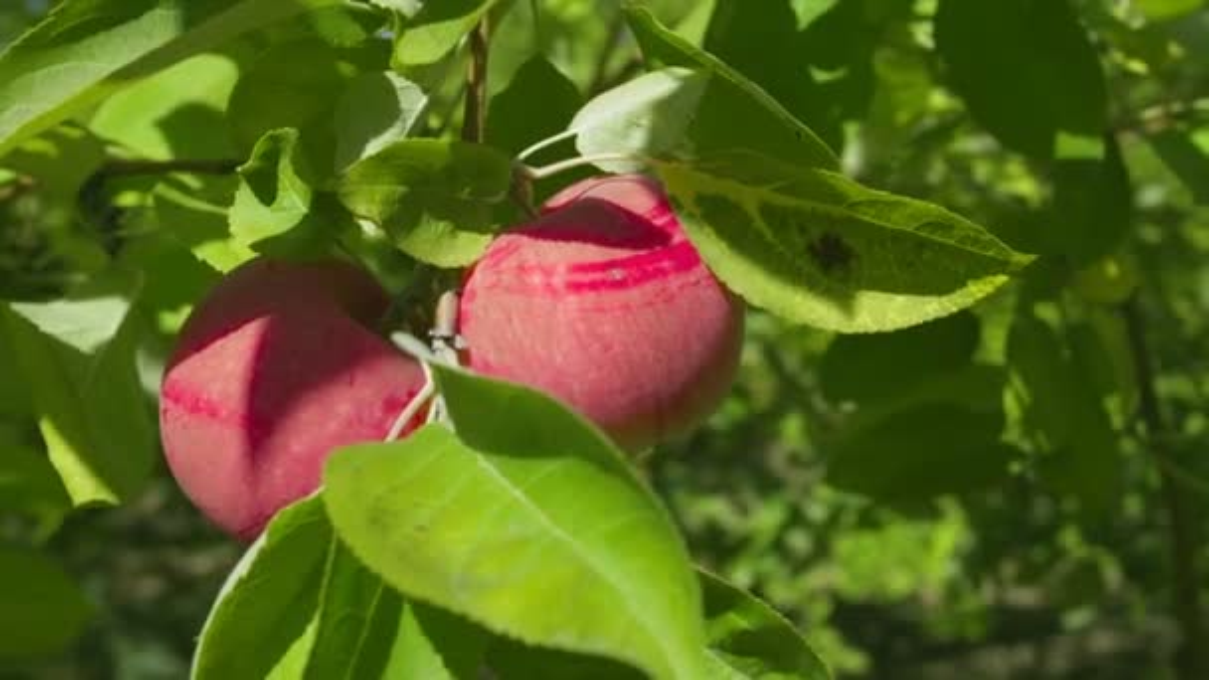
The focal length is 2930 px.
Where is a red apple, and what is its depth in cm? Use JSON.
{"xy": [277, 386], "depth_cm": 73.8}
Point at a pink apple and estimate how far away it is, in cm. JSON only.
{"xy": [607, 311], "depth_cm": 72.7}
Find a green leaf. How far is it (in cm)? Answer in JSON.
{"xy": [832, 245], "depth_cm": 74.1}
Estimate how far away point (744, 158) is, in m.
0.742
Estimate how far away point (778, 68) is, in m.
0.942
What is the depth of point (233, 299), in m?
0.768
